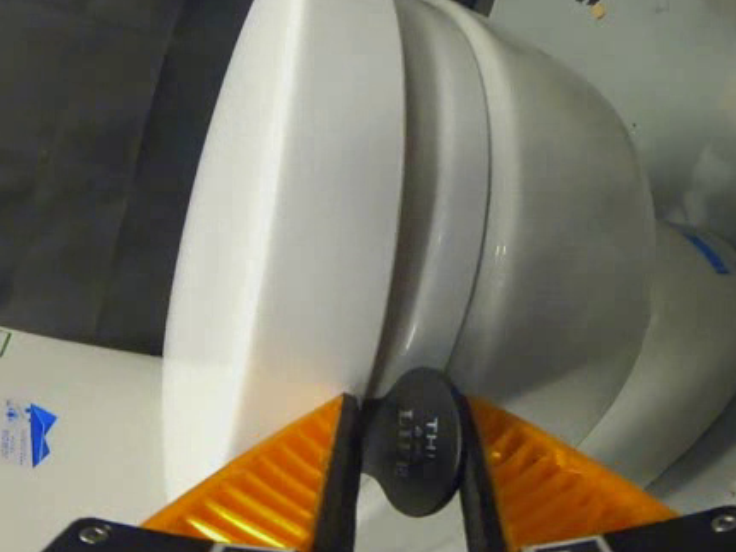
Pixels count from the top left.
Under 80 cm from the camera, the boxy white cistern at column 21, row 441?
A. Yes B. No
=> A. Yes
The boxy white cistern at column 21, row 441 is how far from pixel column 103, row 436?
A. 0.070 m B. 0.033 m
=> A. 0.070 m
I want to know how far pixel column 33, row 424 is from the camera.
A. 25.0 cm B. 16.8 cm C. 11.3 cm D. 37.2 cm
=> D. 37.2 cm
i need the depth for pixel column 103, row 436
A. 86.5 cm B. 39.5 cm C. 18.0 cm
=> B. 39.5 cm
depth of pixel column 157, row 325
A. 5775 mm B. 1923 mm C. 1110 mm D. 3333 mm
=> C. 1110 mm
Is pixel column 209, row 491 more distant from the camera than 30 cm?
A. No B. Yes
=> A. No
